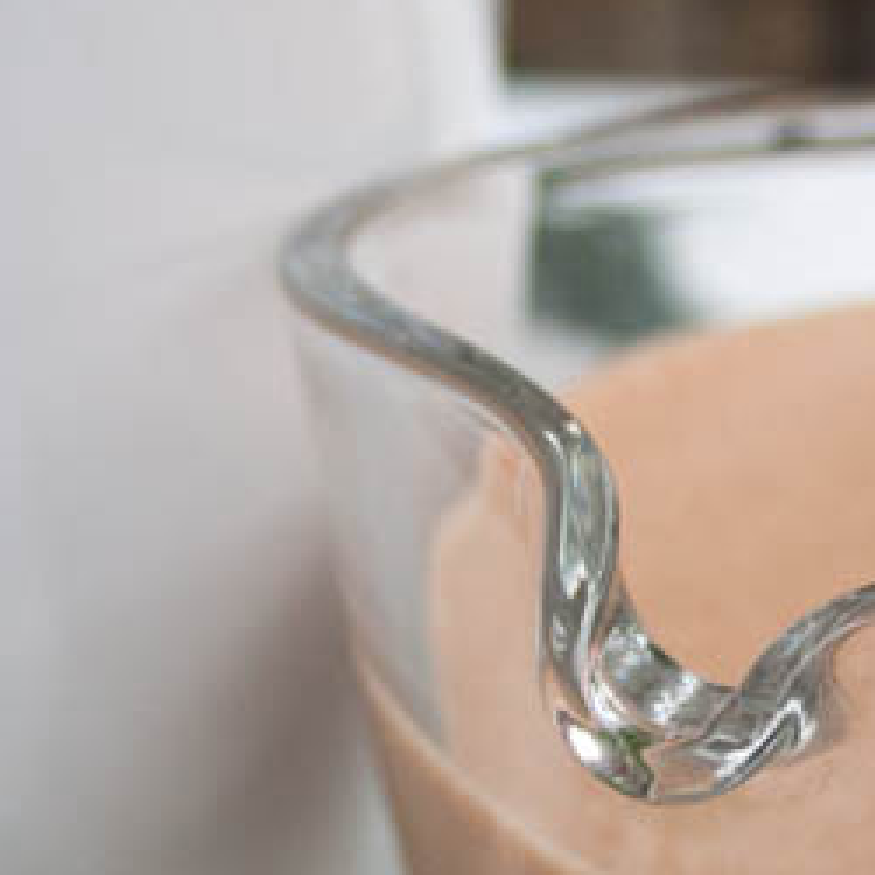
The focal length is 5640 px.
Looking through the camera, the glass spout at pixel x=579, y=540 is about 0.27 m away.
